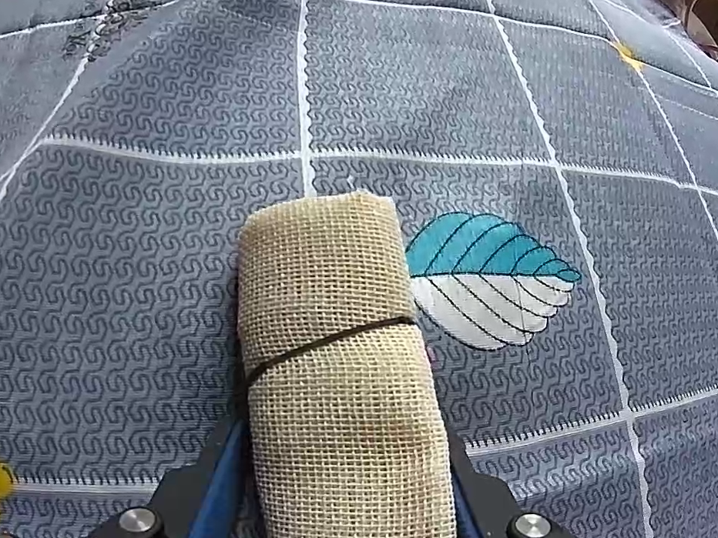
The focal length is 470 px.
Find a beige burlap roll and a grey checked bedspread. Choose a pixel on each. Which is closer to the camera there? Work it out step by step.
Beige burlap roll: pixel (345, 402), depth ≈ 9.7 cm
Grey checked bedspread: pixel (152, 232), depth ≈ 14.0 cm
Depths: 9.7 < 14.0
Closer to the camera: beige burlap roll
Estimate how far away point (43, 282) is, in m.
0.127
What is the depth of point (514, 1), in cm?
22.0
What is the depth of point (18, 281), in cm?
12.5
